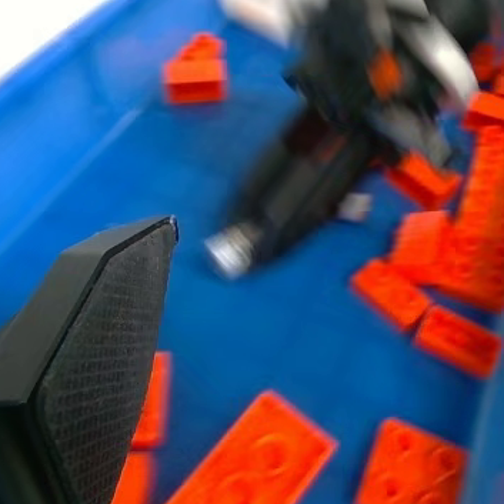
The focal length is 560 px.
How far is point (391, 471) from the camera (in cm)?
17.9
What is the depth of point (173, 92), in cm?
30.6
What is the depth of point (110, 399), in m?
0.07
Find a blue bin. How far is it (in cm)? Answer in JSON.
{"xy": [69, 152], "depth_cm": 26.0}
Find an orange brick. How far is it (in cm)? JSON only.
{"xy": [414, 470], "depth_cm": 18.3}
